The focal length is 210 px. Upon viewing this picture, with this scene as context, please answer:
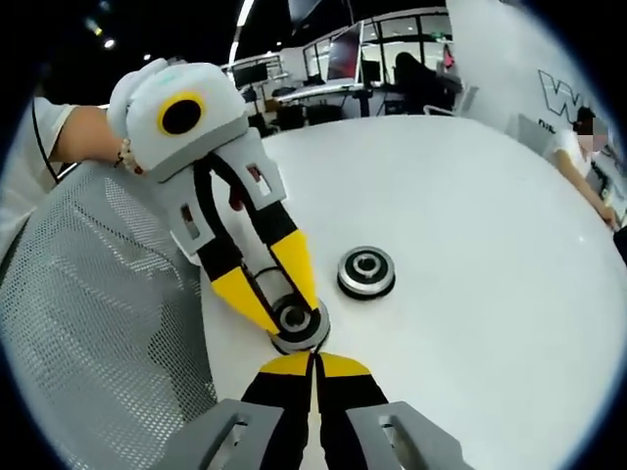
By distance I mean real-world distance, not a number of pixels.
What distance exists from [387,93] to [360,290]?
2.09 m

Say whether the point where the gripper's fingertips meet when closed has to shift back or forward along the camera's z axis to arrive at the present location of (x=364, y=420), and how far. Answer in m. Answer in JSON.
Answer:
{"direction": "back", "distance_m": 0.080}

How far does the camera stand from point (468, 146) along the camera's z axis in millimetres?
368

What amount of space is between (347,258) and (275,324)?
0.238 feet

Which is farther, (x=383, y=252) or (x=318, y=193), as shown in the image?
(x=318, y=193)

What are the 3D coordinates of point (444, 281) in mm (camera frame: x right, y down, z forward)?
(108, 27, 149)

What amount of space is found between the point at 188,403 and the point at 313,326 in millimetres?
118

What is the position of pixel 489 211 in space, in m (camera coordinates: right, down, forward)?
(0.229, -0.050, 0.200)

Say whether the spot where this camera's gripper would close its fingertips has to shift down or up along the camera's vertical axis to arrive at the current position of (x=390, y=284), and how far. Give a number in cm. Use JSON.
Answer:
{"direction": "up", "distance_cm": 3.6}

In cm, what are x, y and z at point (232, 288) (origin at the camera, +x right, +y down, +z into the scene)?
(-4.9, 2.3, 11.4)

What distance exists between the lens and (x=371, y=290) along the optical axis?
5.39 inches

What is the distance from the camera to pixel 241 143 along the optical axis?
0.377 ft

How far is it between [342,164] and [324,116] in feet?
7.45

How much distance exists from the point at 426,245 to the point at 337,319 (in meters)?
0.11

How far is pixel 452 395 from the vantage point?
8.9 centimetres

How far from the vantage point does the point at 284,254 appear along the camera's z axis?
123 mm

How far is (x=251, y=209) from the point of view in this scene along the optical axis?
0.12 m

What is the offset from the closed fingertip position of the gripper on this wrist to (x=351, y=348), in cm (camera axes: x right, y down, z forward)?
(2.0, 0.5, 0.2)

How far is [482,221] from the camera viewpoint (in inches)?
7.47

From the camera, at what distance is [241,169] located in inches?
4.65

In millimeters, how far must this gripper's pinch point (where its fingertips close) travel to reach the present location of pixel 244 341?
59

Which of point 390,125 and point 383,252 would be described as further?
point 390,125

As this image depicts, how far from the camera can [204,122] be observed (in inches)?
3.29

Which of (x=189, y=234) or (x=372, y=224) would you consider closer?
(x=189, y=234)

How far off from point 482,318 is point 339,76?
0.80 m

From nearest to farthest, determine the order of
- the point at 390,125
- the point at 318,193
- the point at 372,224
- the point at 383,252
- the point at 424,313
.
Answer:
the point at 424,313 < the point at 383,252 < the point at 372,224 < the point at 318,193 < the point at 390,125

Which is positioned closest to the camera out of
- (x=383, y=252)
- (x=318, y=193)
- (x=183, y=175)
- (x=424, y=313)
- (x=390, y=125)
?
(x=183, y=175)
